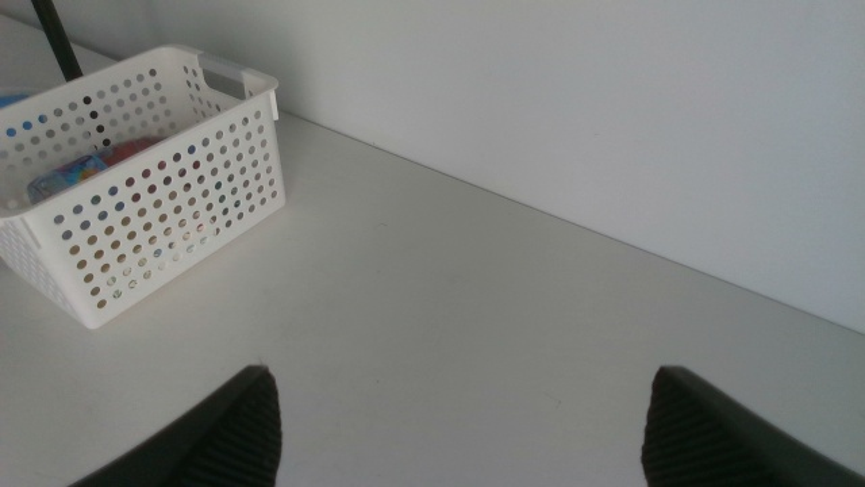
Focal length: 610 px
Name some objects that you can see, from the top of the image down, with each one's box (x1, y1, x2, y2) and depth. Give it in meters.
white plastic basket: [0, 46, 285, 329], 0.506 m
colorful plastic package: [27, 137, 161, 204], 0.605 m

